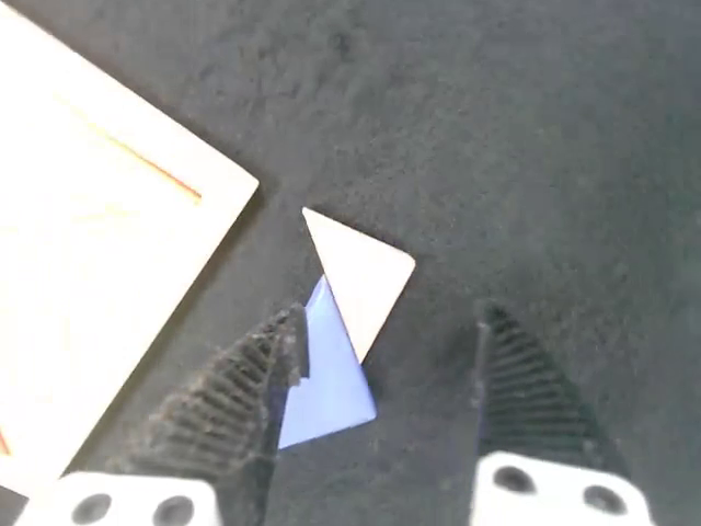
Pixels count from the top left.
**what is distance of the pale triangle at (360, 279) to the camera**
Roughly 15 cm

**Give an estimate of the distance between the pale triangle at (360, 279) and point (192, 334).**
Roughly 5 cm

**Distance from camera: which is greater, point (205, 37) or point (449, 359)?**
Point (449, 359)

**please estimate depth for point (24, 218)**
Roughly 13 cm

